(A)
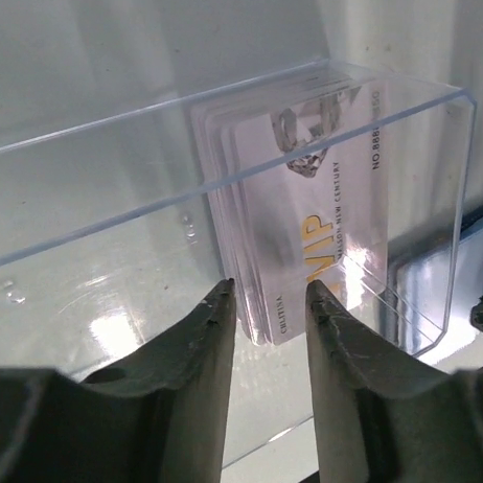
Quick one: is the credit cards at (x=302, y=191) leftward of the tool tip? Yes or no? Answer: no
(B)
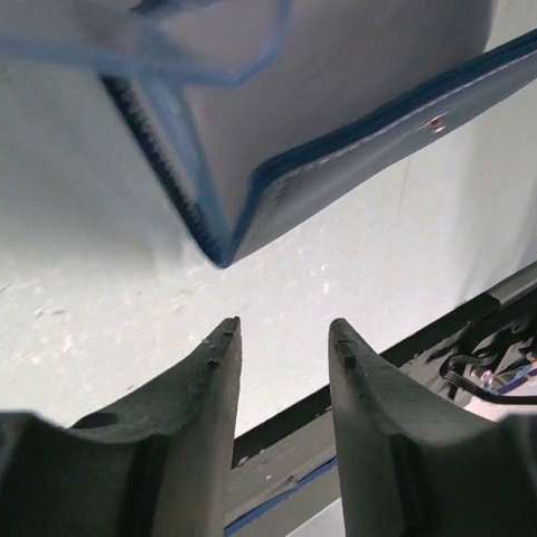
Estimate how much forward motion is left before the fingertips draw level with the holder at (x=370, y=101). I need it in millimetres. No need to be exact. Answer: 62mm
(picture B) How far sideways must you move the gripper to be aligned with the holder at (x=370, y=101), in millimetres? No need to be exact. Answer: right 29mm
